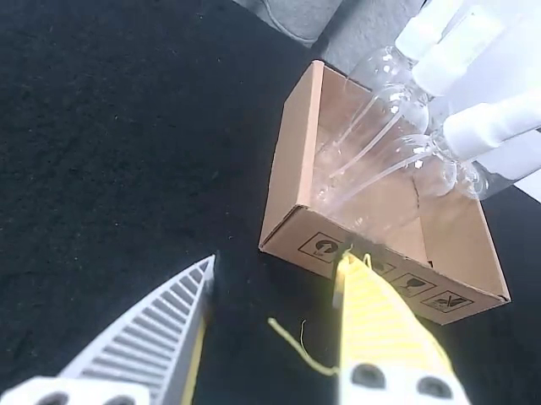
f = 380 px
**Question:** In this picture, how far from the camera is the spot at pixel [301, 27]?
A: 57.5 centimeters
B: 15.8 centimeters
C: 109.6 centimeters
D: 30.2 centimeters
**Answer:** A

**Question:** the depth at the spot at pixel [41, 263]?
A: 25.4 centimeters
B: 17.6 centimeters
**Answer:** B

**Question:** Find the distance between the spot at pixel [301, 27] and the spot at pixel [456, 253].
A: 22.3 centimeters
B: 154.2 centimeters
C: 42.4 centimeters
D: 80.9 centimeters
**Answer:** C

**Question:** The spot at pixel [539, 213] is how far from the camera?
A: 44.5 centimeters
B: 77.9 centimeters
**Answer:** A

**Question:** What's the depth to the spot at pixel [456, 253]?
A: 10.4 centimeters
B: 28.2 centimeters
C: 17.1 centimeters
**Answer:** B

